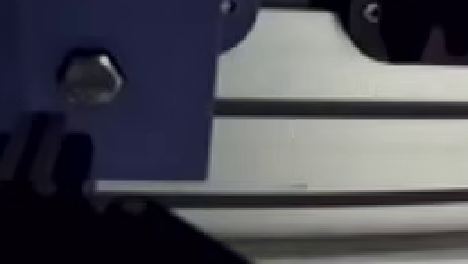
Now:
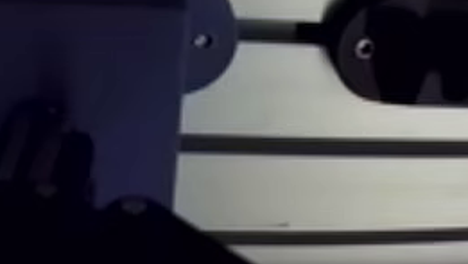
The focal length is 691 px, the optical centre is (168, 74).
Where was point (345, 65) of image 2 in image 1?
[355, 27]
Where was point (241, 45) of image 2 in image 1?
[261, 12]
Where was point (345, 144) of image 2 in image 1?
[356, 107]
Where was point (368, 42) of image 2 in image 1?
[376, 6]
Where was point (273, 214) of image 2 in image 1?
[292, 175]
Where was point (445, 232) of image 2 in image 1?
[452, 193]
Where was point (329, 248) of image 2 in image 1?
[344, 209]
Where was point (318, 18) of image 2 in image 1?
out of view
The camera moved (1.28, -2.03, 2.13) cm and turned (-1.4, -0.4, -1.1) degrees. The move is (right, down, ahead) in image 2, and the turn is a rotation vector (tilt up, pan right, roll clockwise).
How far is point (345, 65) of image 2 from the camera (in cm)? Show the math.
Same point in image 1: (355, 27)
Lens distortion: too large to triangulate
Estimated depth ≈ 24.3 cm
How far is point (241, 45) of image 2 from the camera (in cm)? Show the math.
Same point in image 1: (261, 12)
Lens distortion: small
Corrected for the turn = (261, 12) rotated by (1.4, 0.4, 1.1) degrees = (267, -3)
Parallax in y = -3 − 45 = -48 px
Pixels from centre = -3 − 74 = -77 px
Depth = (focal length × move down − pixels from centre × move ahead) ÷ parallax = (691 × (-2.03) − (-77) × 2.13) ÷ (-48) = (-1402.73 − (-164.01)) ÷ (-48) = -1238.72 ÷ (-48) = 25.8 cm
